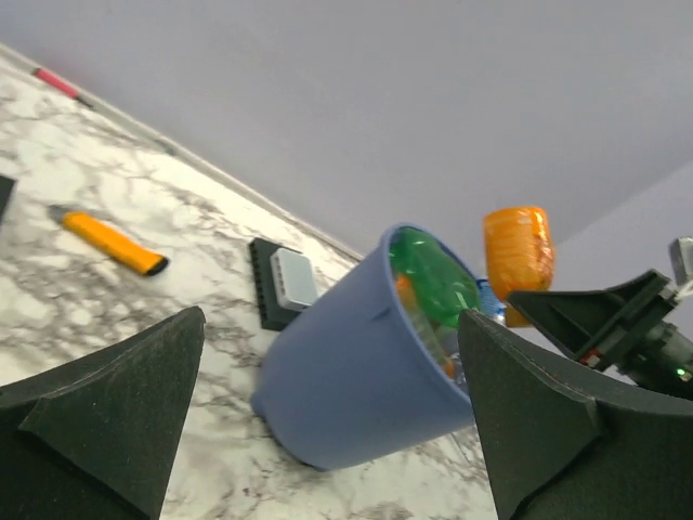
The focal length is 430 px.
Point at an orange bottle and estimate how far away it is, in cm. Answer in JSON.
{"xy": [521, 254], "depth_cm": 42.7}
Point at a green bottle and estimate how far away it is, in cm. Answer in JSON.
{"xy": [446, 289], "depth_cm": 42.9}
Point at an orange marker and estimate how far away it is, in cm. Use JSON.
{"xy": [145, 262], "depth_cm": 52.6}
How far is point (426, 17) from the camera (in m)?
0.63
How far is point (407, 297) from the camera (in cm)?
44.5
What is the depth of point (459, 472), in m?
0.78
